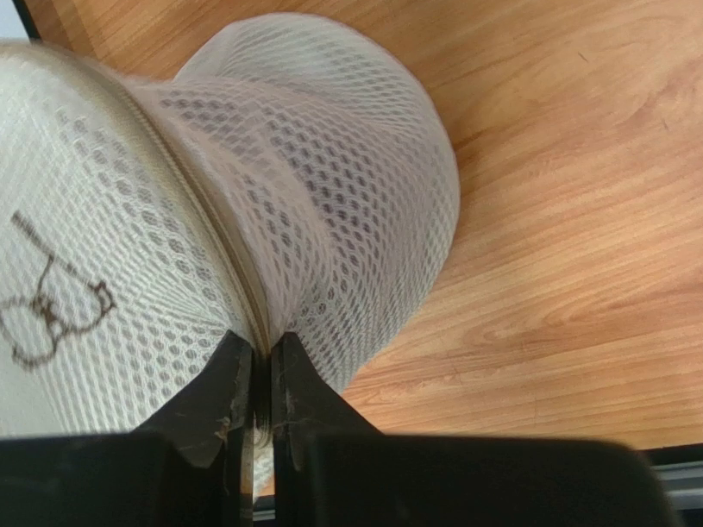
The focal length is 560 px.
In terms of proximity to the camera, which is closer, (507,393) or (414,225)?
(414,225)

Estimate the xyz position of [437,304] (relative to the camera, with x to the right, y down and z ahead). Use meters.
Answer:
(0.041, 0.020, 0.284)

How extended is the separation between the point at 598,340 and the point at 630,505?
254 millimetres

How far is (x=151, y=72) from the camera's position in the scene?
286 millimetres

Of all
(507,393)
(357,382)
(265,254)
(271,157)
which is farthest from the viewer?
(357,382)

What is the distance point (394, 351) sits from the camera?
301 millimetres

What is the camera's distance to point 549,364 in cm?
27.9

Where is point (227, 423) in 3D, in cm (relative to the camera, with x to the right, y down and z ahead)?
(-1.8, 2.4, 8.0)

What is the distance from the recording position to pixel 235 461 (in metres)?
0.071

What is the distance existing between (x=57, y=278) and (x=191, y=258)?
2.15 inches

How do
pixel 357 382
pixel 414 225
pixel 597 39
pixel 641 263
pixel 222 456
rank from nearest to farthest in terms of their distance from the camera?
pixel 222 456 < pixel 414 225 < pixel 597 39 < pixel 641 263 < pixel 357 382

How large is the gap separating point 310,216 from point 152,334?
5.3 centimetres

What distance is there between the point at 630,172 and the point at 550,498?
0.771ft

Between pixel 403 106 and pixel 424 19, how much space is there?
0.045 metres

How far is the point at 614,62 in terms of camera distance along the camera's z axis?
22.9 cm

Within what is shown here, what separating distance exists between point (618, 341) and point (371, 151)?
15.6 cm

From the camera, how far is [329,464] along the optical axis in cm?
3.5

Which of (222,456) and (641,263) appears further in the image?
(641,263)

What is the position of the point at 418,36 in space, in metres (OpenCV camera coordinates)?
(0.027, -0.096, 0.245)

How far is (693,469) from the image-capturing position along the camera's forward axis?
27.8cm

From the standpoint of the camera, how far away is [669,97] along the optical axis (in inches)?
8.98

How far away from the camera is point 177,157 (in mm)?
120

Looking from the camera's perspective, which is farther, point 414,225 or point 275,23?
point 275,23
